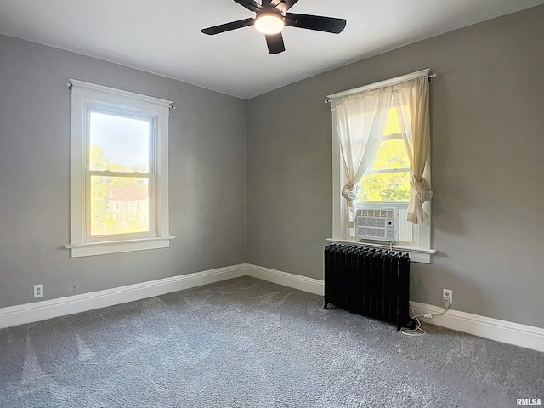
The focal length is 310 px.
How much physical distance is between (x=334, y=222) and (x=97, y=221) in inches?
107

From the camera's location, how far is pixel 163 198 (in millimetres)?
3996

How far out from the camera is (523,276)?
255cm

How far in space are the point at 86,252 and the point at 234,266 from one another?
2045 millimetres

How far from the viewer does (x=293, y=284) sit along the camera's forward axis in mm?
4219

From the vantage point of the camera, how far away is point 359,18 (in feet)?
8.82

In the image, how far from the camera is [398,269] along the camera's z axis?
9.43 feet

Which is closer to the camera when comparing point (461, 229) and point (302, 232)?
point (461, 229)

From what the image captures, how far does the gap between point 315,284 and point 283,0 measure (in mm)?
3070

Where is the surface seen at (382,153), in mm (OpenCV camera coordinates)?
(1182, -543, 3357)

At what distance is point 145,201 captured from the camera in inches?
154

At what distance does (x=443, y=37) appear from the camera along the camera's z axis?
9.60 ft

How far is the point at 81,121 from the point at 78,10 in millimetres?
1139

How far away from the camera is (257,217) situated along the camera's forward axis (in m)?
4.77

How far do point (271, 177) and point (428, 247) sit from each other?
7.53 feet

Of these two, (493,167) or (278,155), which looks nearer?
(493,167)

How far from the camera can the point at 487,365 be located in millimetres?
2244

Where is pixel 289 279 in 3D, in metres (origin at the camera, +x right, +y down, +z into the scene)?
(0.24, 1.03, 4.28)

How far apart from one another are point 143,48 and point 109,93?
68 centimetres

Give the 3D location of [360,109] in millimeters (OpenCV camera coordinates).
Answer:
(981, -1046, 3453)

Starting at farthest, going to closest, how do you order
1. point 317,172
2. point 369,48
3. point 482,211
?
point 317,172
point 369,48
point 482,211

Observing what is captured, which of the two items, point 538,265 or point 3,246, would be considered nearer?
point 538,265

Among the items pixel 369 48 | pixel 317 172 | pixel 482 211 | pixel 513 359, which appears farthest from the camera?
pixel 317 172
